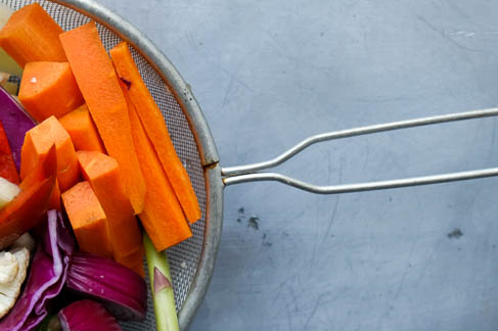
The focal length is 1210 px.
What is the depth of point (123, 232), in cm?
55.4
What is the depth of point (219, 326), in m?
0.603
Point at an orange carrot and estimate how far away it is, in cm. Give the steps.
Position in the image: (105, 104)
Edge pixels: (79, 27), (140, 210)
Span in the image = sqrt((140 - 79)^2 + (210 - 27)^2) = 193 px
True span: about 8.8 cm
Depth = focal length * true span / span in the image = 1210 * 8.8 / 193 = 55.2 cm
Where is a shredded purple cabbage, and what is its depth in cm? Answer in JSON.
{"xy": [21, 313], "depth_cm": 53.0}
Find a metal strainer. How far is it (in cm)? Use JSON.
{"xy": [179, 128], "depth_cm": 57.6}
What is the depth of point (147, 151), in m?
0.554
